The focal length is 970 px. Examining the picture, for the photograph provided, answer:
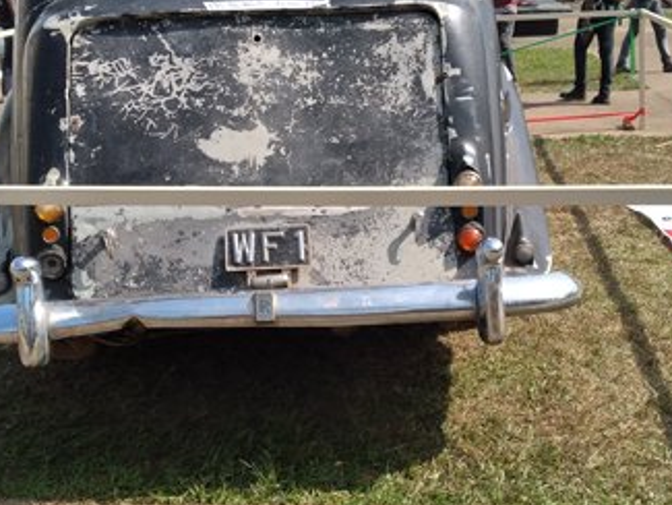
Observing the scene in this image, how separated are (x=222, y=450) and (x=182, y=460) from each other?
135mm

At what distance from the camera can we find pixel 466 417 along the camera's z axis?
348 cm

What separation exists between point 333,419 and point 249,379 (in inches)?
17.5

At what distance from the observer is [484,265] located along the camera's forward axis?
2.88m

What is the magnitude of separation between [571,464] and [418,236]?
883mm

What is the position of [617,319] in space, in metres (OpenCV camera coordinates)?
(1.20, 0.29, 4.20)

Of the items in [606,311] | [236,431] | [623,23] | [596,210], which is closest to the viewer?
[236,431]

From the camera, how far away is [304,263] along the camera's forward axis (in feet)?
9.97

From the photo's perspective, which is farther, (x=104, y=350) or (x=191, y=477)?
(x=104, y=350)

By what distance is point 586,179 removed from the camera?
6347mm

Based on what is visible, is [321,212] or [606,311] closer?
[321,212]

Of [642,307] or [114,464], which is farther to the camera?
[642,307]

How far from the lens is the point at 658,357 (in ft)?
12.7

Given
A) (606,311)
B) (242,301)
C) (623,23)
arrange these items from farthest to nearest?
(623,23)
(606,311)
(242,301)

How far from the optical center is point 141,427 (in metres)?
3.48

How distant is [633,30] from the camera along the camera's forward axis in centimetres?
942

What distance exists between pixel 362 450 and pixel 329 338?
2.69ft

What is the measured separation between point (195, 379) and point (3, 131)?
4.47 ft

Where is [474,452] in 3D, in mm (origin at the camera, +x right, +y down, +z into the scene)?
(457, 657, 3258)

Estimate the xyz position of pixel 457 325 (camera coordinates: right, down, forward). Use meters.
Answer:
(0.43, 0.26, 3.45)

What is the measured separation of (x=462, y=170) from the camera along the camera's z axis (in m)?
3.12

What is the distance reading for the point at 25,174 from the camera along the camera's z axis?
3161mm

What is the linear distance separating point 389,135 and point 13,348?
1.98m
